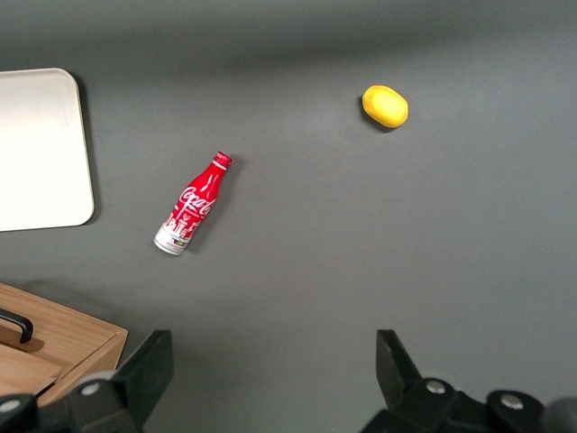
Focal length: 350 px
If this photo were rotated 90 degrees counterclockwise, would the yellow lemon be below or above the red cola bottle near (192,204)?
above
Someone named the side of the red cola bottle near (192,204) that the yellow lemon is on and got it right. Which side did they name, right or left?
right
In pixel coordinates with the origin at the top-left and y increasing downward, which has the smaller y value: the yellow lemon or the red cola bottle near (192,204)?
the yellow lemon
